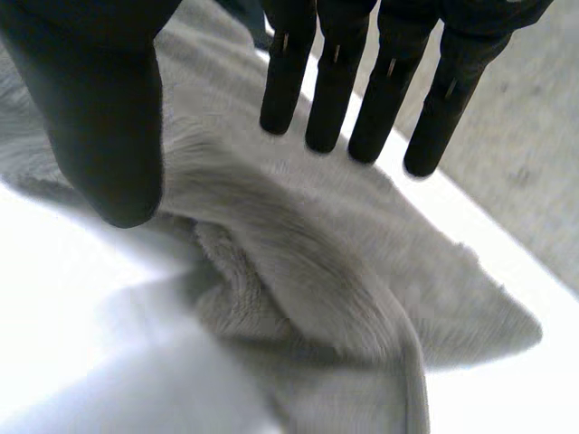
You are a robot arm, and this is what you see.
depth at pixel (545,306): 41.5 centimeters
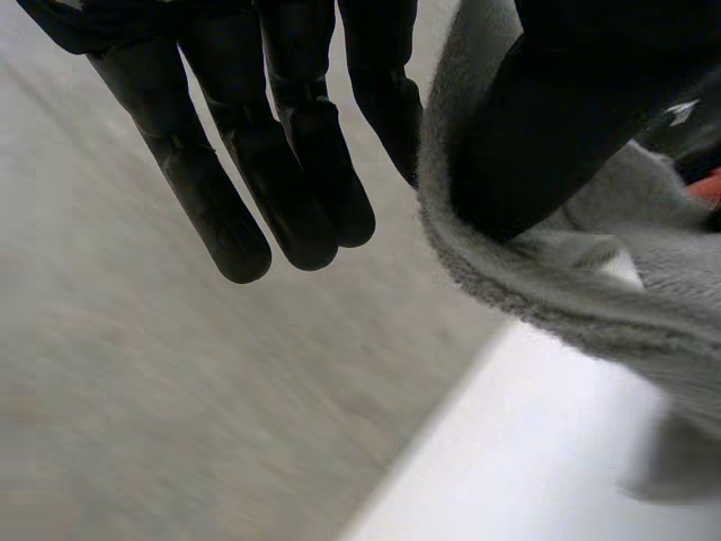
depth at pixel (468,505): 49.6 centimeters
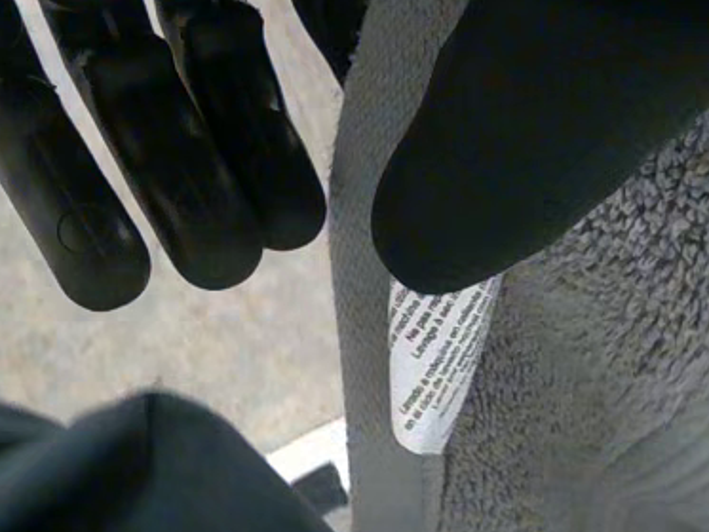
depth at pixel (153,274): 62.7 centimeters
